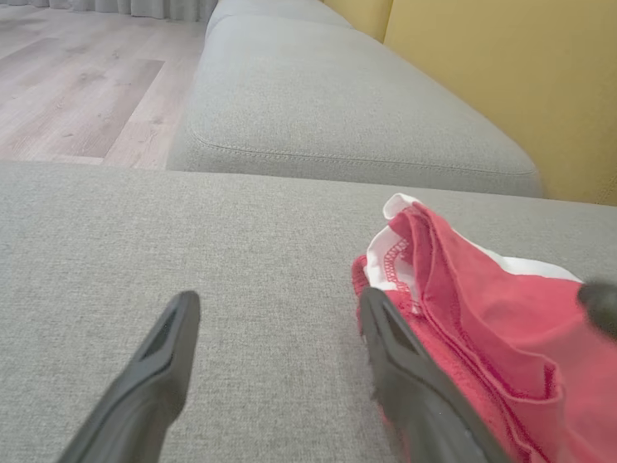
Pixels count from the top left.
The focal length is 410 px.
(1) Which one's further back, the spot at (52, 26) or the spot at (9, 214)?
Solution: The spot at (52, 26).
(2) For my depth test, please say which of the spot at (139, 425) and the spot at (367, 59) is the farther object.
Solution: The spot at (367, 59).
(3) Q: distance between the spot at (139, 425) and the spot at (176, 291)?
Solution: 16.9 centimeters.
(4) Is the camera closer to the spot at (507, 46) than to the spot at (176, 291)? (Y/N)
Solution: N.
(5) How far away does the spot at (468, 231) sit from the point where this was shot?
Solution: 34.0 centimeters.
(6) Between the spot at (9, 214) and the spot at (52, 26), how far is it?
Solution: 297.7 centimeters.
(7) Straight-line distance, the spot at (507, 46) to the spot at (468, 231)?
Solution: 65.3 centimeters.
